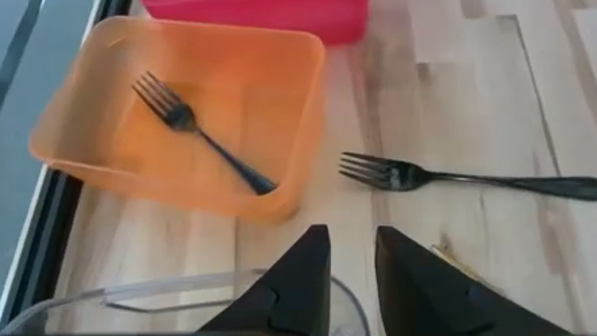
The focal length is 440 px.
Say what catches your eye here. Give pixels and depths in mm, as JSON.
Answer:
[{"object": "orange bin", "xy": [80, 142], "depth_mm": 333}]

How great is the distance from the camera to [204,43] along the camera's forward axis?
0.34 meters

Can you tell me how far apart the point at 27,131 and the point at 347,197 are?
152.1cm

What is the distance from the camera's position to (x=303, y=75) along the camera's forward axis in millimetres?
340

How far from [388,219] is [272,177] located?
0.09 m

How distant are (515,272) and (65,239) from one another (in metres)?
0.32

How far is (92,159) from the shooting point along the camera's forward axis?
0.34 metres

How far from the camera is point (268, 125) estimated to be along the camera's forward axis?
0.35 m

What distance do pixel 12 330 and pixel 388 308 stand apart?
0.973ft

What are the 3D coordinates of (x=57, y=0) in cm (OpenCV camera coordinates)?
(-97.4, -67.8, 178.7)

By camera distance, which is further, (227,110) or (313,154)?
(227,110)

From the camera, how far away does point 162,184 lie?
28.2 centimetres

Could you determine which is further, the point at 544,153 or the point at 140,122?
the point at 140,122

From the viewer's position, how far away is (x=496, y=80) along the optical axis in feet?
1.10

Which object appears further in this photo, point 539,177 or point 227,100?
point 227,100

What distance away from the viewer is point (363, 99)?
13.66 inches

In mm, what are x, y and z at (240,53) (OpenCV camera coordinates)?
(-45, -88, 336)

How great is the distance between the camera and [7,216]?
1.35 m
